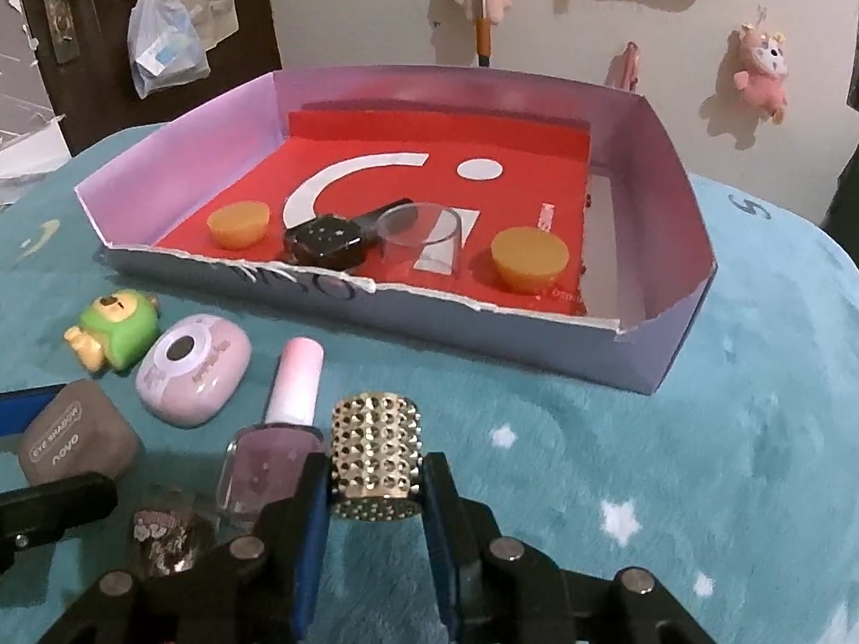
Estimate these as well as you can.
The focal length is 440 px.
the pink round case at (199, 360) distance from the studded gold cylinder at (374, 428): 3.4 inches
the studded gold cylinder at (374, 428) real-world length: 1.4 inches
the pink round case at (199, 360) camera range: 6.4 inches
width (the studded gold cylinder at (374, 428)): 0.9 inches
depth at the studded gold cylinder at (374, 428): 4.5 inches
